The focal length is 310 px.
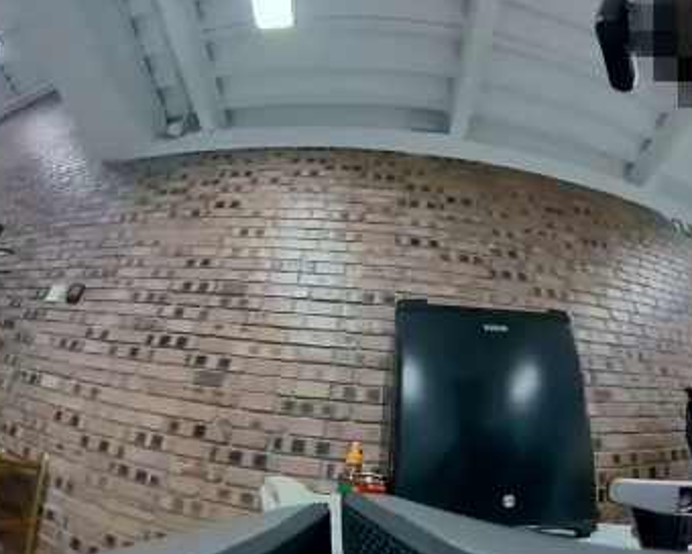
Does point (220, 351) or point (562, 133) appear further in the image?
point (562, 133)

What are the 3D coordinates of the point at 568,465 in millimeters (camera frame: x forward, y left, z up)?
(442, -438, -336)

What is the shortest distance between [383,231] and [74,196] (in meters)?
1.95

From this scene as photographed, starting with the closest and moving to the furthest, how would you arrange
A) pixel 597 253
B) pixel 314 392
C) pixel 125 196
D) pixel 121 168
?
1. pixel 314 392
2. pixel 597 253
3. pixel 125 196
4. pixel 121 168

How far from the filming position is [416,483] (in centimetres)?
44.6

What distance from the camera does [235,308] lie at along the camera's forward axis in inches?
43.75

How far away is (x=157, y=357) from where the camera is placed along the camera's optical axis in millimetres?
983

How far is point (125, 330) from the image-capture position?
3.436 ft

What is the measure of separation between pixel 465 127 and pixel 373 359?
159.3 centimetres

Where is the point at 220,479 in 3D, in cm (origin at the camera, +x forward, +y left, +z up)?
(74.7, 38.3, -59.7)

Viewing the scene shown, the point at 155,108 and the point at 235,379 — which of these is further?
the point at 155,108

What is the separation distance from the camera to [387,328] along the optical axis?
1.07 metres

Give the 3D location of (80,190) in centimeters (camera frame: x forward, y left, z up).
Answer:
(166.2, 170.8, 65.9)

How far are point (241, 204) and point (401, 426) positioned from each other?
4.232ft

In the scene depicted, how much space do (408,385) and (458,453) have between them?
0.16 metres

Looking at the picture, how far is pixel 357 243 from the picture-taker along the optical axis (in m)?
1.31

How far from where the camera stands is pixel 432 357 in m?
0.59

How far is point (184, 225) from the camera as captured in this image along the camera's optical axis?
4.567 ft

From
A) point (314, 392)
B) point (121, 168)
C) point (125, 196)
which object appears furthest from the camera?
point (121, 168)

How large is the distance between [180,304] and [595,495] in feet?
4.56

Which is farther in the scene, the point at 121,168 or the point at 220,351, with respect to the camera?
the point at 121,168

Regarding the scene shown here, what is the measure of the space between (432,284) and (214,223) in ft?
3.30

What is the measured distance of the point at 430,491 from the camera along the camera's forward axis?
17.10 inches
